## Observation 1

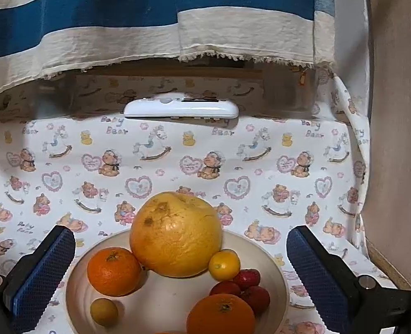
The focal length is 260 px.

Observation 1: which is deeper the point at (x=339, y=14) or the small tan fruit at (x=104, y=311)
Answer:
point at (x=339, y=14)
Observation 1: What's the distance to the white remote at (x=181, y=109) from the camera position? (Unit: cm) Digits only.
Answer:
29.5
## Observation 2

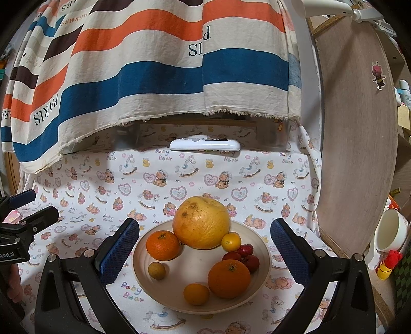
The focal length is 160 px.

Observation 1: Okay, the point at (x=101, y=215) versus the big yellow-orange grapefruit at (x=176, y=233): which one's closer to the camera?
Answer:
big yellow-orange grapefruit at (x=176, y=233)
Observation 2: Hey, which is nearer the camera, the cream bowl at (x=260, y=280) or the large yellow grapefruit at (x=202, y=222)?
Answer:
cream bowl
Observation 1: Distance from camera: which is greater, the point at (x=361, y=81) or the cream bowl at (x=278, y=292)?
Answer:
point at (x=361, y=81)
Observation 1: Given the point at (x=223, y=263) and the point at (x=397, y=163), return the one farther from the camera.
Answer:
point at (x=397, y=163)
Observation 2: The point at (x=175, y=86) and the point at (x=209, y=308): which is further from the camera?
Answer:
point at (x=175, y=86)
